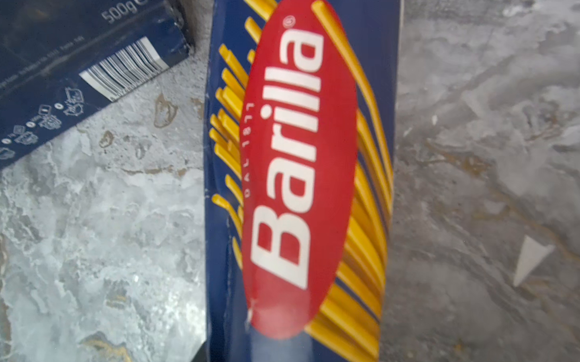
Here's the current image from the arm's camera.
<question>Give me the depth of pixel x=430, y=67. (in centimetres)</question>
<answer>approx. 12.5 centimetres</answer>
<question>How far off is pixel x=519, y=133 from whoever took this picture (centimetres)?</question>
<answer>approx. 11.6 centimetres</answer>
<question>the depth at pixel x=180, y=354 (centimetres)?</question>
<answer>approx. 11.1 centimetres</answer>
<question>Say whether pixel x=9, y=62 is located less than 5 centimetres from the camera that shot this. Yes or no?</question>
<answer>no</answer>
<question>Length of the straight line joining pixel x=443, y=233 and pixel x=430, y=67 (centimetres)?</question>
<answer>approx. 6.8 centimetres</answer>
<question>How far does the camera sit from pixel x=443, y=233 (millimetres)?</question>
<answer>approx. 112 millimetres</answer>
